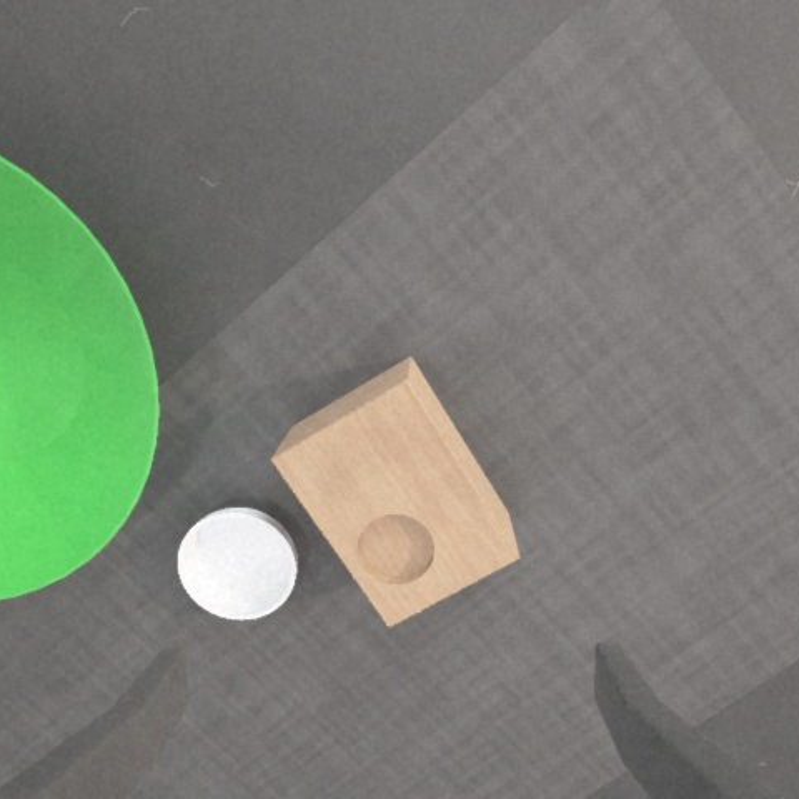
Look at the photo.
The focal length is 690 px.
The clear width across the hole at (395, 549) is 30 mm.
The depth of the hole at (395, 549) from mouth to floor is 5 mm.
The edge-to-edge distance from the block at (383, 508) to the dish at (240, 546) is 25 mm.
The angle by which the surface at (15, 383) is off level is 0 deg.
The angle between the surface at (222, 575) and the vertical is 89 deg.
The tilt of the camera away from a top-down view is 15 deg.
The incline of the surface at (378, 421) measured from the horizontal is 0 deg.
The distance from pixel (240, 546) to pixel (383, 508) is 84 mm.
